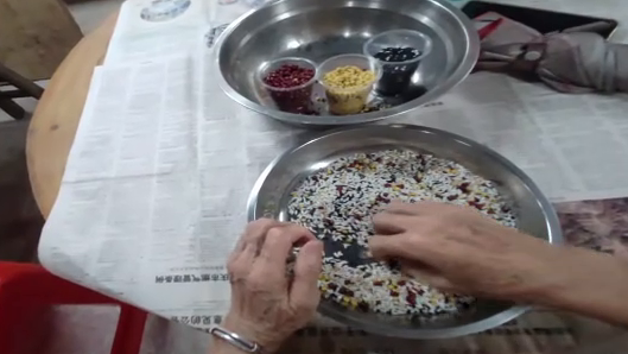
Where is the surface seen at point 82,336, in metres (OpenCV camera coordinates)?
(-0.538, 0.495, 0.818)

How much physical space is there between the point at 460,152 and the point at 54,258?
438 millimetres

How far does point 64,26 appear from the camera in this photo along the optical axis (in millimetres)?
1129

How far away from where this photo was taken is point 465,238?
29.2 cm

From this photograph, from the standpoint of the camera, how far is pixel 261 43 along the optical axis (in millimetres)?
470

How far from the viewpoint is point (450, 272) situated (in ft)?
0.952

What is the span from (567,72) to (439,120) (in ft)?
0.448

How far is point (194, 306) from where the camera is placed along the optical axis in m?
0.349

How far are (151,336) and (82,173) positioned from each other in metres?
0.608

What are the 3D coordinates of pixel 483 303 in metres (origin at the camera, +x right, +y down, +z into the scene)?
(0.133, 0.136, 0.360)

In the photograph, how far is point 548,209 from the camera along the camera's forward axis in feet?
1.194

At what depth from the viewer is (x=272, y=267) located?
0.925 feet

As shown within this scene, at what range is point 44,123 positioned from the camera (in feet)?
1.578

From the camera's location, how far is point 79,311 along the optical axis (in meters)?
0.868

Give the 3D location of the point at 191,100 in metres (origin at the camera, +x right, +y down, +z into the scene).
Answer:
(-0.164, -0.136, 0.478)

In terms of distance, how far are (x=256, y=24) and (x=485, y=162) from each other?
31.9 cm
